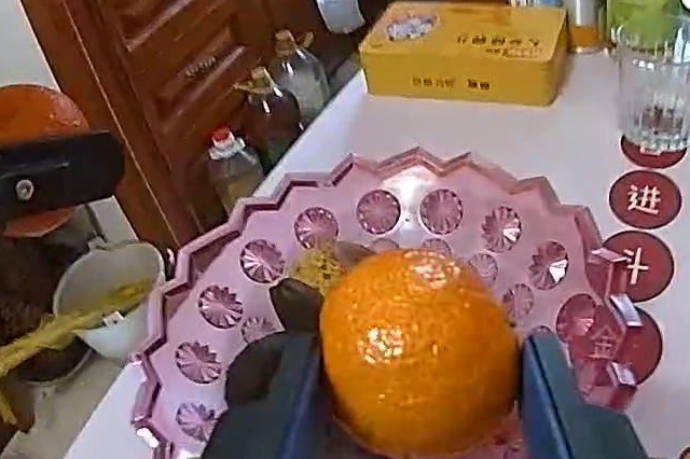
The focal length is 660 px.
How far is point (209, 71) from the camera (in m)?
1.508
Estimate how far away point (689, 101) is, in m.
0.493
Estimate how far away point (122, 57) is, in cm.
114.7
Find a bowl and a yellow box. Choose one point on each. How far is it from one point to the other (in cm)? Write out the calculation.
Bowl: pixel (98, 272), depth: about 135.3 cm
Yellow box: pixel (422, 47), depth: about 59.6 cm
Gap in the image plane: about 79.9 cm
Depth gap = 135.3 - 59.6 = 75.7 cm
Straight-line distance = sqrt(gap in the image plane^2 + depth gap^2) = sqrt(79.9^2 + 75.7^2) = 110.1 cm
